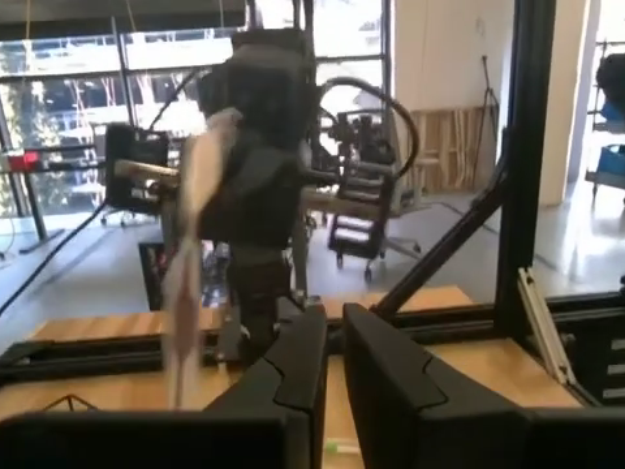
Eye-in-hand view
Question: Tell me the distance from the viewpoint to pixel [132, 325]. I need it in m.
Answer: Around 0.70 m.

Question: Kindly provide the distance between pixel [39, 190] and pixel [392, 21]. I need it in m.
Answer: Somewhere around 3.71 m.

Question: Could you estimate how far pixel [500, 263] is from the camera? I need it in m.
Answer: About 0.60 m.

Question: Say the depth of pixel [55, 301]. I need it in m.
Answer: Somewhere near 2.70 m.

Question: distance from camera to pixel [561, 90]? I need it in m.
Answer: That's 3.69 m.

